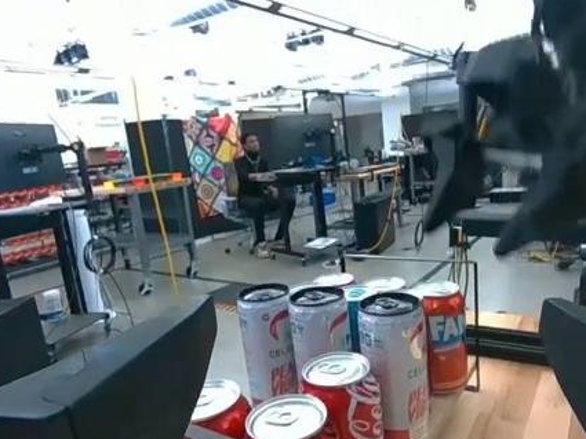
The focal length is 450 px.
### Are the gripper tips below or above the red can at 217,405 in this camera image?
above

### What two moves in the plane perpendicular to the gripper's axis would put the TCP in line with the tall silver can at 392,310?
right: 1.4 inches, then down: 5.4 inches

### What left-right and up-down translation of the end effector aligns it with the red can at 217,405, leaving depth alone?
left: 3.9 inches, then down: 6.5 inches

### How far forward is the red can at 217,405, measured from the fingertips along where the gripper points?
roughly 6.4 inches

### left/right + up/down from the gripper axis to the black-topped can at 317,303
left: 1.2 inches, then down: 5.7 inches

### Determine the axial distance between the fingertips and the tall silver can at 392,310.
roughly 9.7 inches

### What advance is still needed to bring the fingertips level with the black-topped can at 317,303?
roughly 10.8 inches

